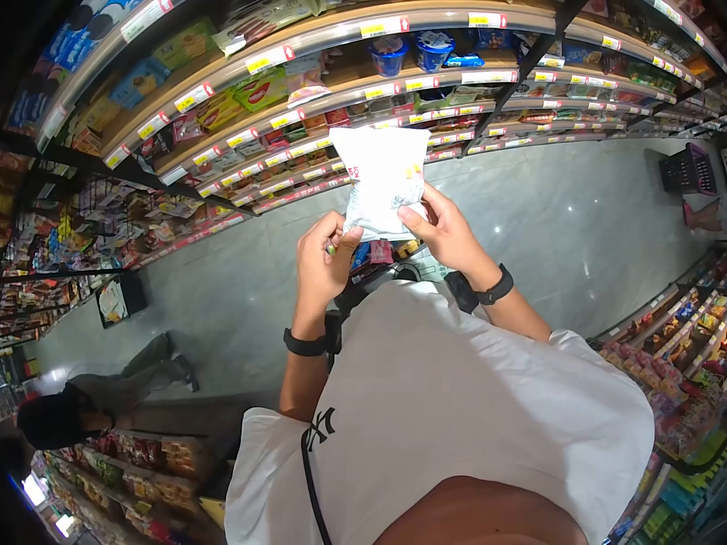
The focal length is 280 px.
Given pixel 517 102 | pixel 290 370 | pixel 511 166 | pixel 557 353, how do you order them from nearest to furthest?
pixel 557 353
pixel 290 370
pixel 517 102
pixel 511 166

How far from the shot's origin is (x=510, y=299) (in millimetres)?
358

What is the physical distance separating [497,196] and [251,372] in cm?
187.8

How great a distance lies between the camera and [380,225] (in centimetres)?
35.3

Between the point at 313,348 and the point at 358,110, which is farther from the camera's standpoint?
the point at 358,110

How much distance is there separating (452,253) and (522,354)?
0.500 ft

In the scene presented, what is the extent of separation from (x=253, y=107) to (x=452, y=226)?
66.5 cm

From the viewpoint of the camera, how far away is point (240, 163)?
93.2cm

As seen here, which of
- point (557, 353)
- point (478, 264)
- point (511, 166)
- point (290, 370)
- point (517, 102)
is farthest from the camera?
point (511, 166)

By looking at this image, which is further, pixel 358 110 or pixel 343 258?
pixel 358 110

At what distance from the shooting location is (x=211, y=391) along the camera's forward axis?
5.444 ft

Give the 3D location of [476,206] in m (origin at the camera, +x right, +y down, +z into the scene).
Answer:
(0.629, -0.376, 1.449)

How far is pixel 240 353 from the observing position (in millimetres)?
1665

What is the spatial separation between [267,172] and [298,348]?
3.242 ft

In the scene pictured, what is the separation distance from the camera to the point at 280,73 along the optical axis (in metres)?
0.57

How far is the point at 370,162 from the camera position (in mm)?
298

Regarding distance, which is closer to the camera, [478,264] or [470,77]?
[478,264]

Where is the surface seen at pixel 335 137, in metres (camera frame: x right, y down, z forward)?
(-0.035, -0.156, 0.297)

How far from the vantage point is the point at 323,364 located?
1.339ft

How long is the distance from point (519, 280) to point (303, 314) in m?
1.48

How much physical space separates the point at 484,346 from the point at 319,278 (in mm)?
226

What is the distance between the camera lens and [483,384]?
243 mm

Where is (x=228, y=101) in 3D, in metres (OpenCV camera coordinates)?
(-0.374, -0.456, 0.586)
